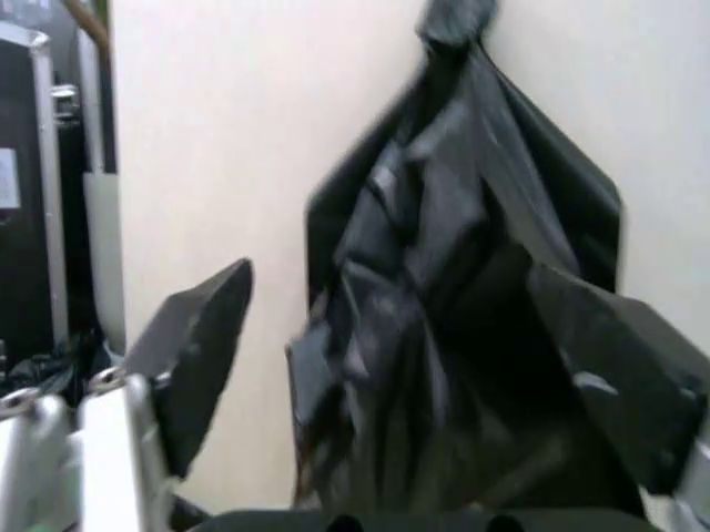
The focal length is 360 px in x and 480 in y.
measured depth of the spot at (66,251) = 992 millimeters
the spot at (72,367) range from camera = 934 millimeters
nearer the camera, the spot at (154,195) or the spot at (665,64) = the spot at (665,64)
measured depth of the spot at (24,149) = 885 millimeters
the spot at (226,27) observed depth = 530 millimeters
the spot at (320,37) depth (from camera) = 455 millimeters
